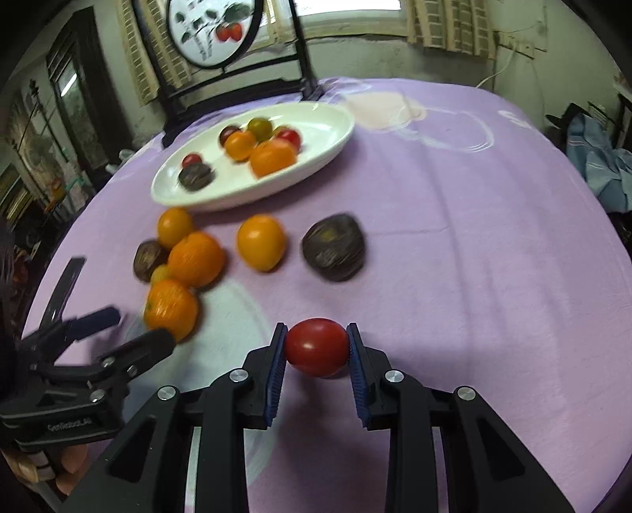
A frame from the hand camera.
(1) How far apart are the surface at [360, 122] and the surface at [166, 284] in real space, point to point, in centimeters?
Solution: 31.0cm
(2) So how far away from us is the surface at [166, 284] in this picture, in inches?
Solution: 5.7in
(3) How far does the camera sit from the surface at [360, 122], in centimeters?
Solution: 29.4cm
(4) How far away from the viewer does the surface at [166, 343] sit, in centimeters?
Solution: 11.6cm
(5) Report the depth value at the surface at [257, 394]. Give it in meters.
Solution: 0.071m
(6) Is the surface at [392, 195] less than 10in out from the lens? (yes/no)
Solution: Yes
